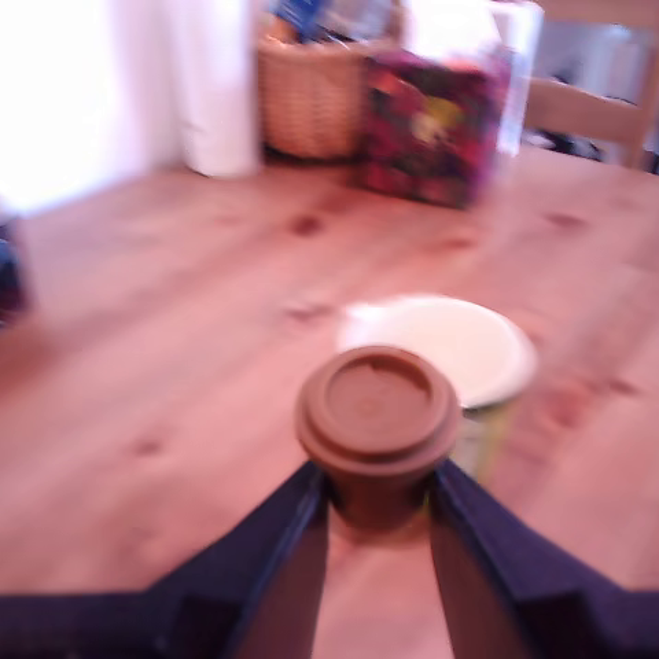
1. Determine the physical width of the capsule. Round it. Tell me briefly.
Best guess: 3 centimetres.
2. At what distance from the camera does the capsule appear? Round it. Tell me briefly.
11 centimetres.
